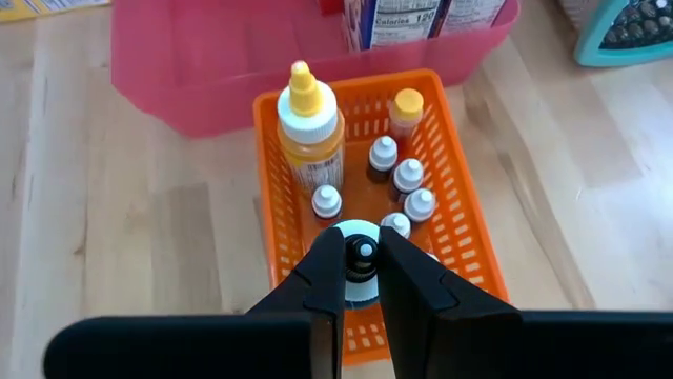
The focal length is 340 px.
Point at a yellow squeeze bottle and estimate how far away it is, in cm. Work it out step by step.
Location: (309, 114)
Endpoints: (279, 127), (344, 127)
Apparent size = 344 − 279 = 65 px
Actual size ≈ 3.1 cm
Distance = focal length × actual size / apparent size = 340 × 3.1 / 65 = 16.2 cm
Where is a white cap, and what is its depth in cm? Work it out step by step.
Location: (419, 203)
Endpoints: (419, 190), (419, 221)
Apparent size = 221 − 190 = 31 px
Actual size ≈ 1.8 cm
Distance = focal length × actual size / apparent size = 340 × 1.8 / 31 = 19.7 cm
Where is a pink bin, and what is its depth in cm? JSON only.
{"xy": [206, 52], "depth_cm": 28.5}
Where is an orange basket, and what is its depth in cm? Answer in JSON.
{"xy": [452, 236], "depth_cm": 19.9}
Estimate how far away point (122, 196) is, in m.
0.245
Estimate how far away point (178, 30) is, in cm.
29.4
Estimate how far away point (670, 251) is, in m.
0.224
